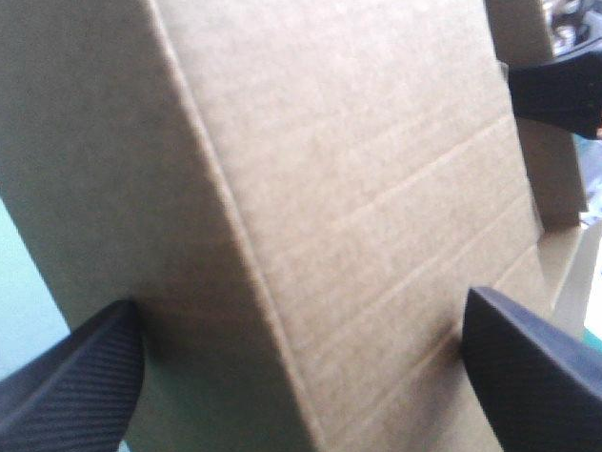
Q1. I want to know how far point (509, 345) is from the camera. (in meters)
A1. It's about 0.098 m away.

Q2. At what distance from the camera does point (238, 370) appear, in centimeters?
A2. Maybe 10.0 cm.

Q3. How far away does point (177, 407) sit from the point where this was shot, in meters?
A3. Somewhere near 0.128 m.

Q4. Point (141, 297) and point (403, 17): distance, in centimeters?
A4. 9.9 cm

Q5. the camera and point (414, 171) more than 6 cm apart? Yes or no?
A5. Yes.

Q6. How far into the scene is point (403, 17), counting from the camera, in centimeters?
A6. 12.5 cm, roughly.

